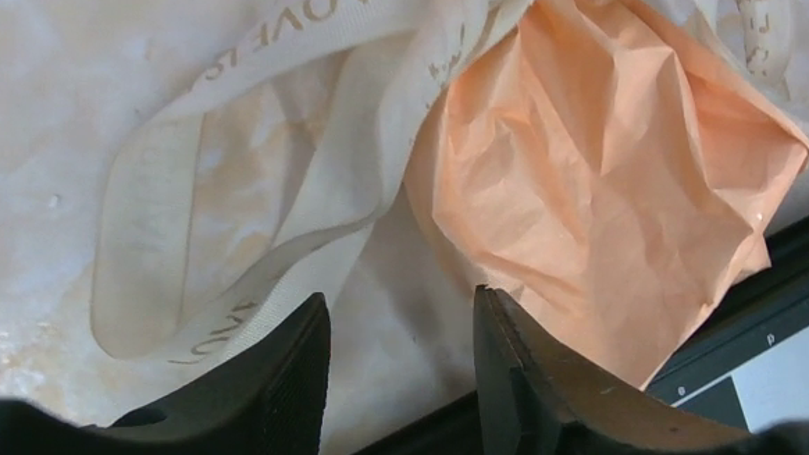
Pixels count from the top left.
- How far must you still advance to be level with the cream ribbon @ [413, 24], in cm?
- 5.2 centimetres
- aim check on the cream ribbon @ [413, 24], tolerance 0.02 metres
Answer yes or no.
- No
